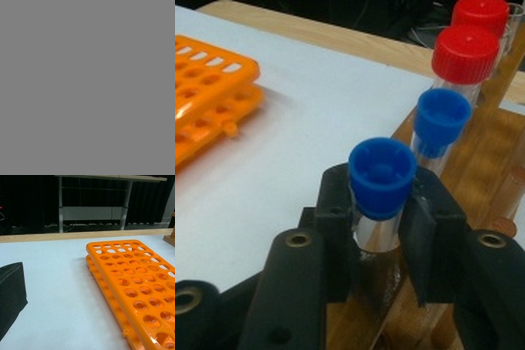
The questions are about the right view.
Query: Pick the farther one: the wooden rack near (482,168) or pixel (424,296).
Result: The wooden rack near (482,168) sits farther back.
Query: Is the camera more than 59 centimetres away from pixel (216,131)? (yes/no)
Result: no
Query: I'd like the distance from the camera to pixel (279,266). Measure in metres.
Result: The camera is 0.062 metres from pixel (279,266).
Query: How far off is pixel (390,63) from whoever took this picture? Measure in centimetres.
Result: Around 39.5 centimetres.
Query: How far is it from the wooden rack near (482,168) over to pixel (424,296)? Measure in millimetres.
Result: Around 164 millimetres, point to point.
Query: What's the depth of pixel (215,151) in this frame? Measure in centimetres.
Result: 26.8 centimetres, roughly.
